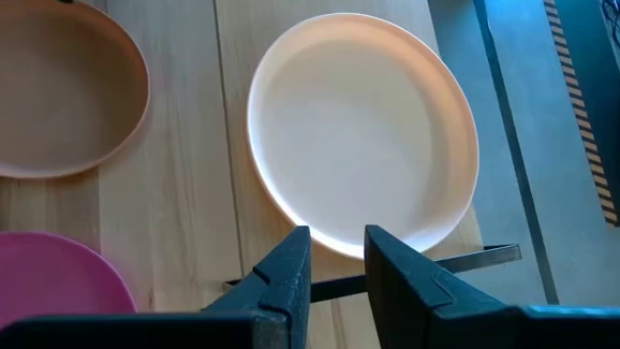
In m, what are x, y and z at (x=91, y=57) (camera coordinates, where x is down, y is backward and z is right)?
(-0.121, -0.358, -0.226)

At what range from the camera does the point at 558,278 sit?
166.3cm

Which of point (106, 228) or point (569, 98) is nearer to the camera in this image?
point (106, 228)

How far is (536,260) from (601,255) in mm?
460

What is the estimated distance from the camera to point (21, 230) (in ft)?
1.000

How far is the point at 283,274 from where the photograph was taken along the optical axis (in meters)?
0.071

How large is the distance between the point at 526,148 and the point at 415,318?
2.027 meters

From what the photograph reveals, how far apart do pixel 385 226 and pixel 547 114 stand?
81.60 inches

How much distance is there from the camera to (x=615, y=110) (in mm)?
2091

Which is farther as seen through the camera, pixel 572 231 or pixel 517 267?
pixel 572 231

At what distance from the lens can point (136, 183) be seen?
1.137 ft

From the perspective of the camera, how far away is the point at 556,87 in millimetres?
1956

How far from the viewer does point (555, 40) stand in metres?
2.047

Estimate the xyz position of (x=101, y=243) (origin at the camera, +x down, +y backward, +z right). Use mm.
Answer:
(65, -324, -197)

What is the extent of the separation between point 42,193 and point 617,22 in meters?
3.177

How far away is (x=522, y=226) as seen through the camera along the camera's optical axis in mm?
1658

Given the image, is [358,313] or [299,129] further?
[358,313]
